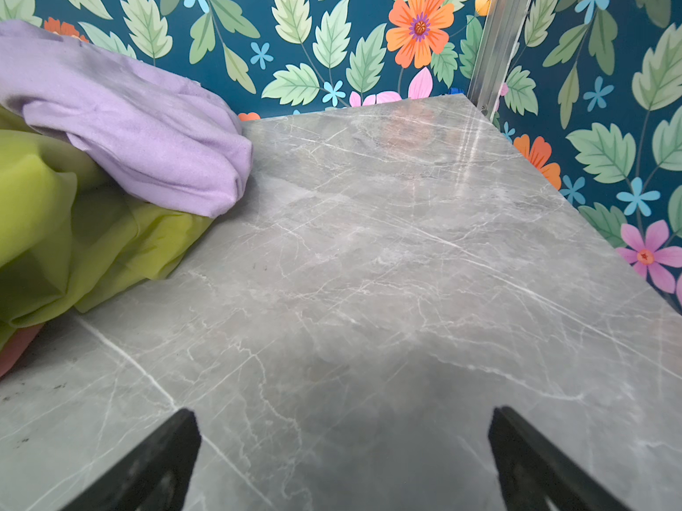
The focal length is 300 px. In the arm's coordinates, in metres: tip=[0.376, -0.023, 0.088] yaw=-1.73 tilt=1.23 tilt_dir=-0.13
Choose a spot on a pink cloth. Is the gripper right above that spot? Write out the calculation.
Pink cloth: pixel (4, 361)
Spot straight below the gripper: (347, 470)
Error right in the picture ≈ -0.199 m
Error up in the picture ≈ 0.049 m
Picture right, in the arm's axes = (cos(yaw), sin(yaw)) = (cos(-1.73), sin(-1.73)) = (-0.159, -0.987)
Picture up, in the arm's axes = (-sin(yaw), cos(yaw)) = (0.987, -0.159)
Move = error right × picture right + error up × picture up = -0.199 × (-0.159, -0.987) + 0.049 × (0.987, -0.159) = (0.080, 0.189) m
Goal = tip + move = (0.376, -0.023) + (0.080, 0.189) = (0.456, 0.166) m
Length of the move = √(0.080² + 0.189²) = 0.205 m
Lined up (within 0.02 m)? 0.205 ≥ 0.02, so no
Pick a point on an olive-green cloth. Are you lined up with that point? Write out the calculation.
Olive-green cloth: pixel (28, 238)
Spot straight below the gripper: (347, 470)
Error right in the picture ≈ -0.132 m
Error up in the picture ≈ 0.063 m
Picture right, in the arm's axes = (cos(yaw), sin(yaw)) = (cos(-1.73), sin(-1.73)) = (-0.159, -0.987)
Picture up, in the arm's axes = (-sin(yaw), cos(yaw)) = (0.987, -0.159)
Move = error right × picture right + error up × picture up = -0.132 × (-0.159, -0.987) + 0.063 × (0.987, -0.159) = (0.083, 0.120) m
Goal = tip + move = (0.376, -0.023) + (0.083, 0.120) = (0.459, 0.097) m
Length of the move = √(0.083² + 0.120²) = 0.146 m
Lined up (within 0.02 m)? 0.146 ≥ 0.02, so no
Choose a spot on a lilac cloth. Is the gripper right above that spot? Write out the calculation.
Lilac cloth: pixel (157, 130)
Spot straight below the gripper: (347, 470)
Error right in the picture ≈ -0.121 m
Error up in the picture ≈ 0.165 m
Picture right, in the arm's axes = (cos(yaw), sin(yaw)) = (cos(-1.73), sin(-1.73)) = (-0.159, -0.987)
Picture up, in the arm's axes = (-sin(yaw), cos(yaw)) = (0.987, -0.159)
Move = error right × picture right + error up × picture up = -0.121 × (-0.159, -0.987) + 0.165 × (0.987, -0.159) = (0.182, 0.093) m
Goal = tip + move = (0.376, -0.023) + (0.182, 0.093) = (0.558, 0.070) m
Length of the move = √(0.182² + 0.093²) = 0.204 m
Lined up (within 0.02 m)? 0.204 ≥ 0.02, so no
